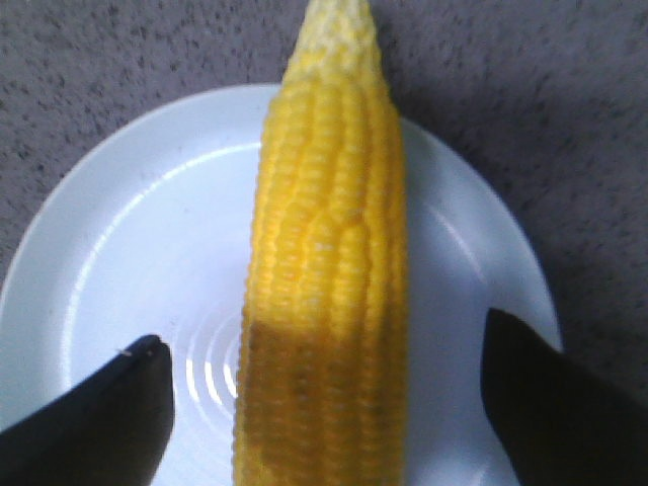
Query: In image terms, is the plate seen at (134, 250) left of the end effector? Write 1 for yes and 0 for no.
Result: 1
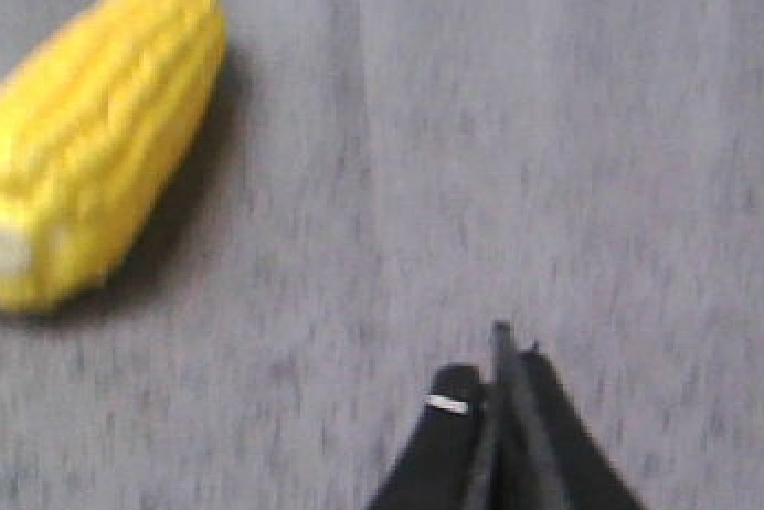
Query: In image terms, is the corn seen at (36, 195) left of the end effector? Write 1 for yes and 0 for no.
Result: 1
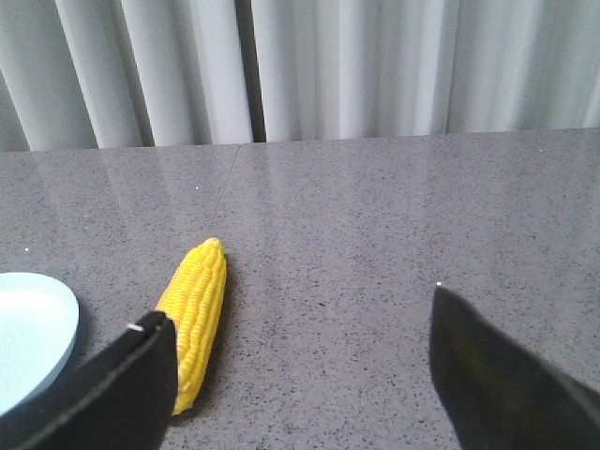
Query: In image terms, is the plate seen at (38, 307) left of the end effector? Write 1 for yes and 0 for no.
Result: 1
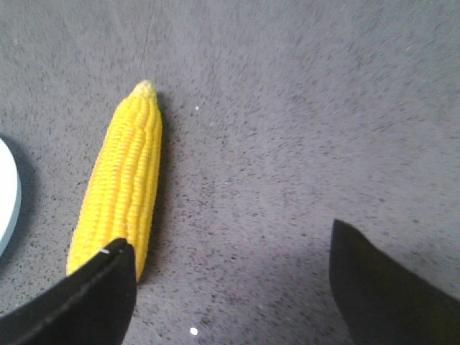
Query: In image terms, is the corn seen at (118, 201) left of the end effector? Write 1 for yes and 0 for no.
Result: 1
